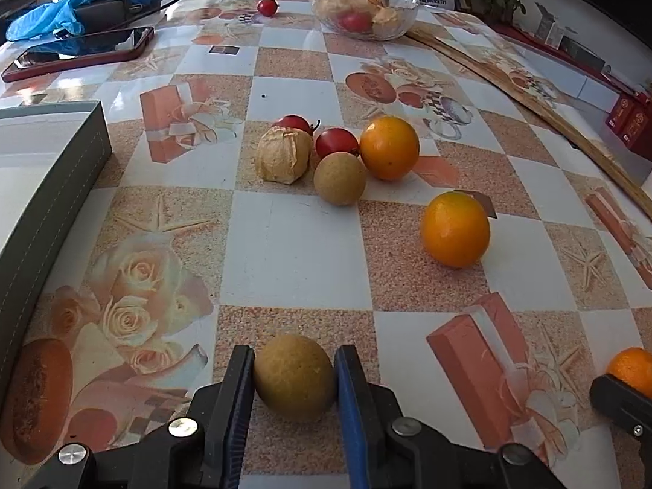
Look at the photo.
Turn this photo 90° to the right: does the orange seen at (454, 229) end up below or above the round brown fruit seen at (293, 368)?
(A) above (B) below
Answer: (B) below
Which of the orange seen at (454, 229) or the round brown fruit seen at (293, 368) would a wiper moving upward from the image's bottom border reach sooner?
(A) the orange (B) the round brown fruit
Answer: (B) the round brown fruit
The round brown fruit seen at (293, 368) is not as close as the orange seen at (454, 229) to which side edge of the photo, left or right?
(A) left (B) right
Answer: (B) right
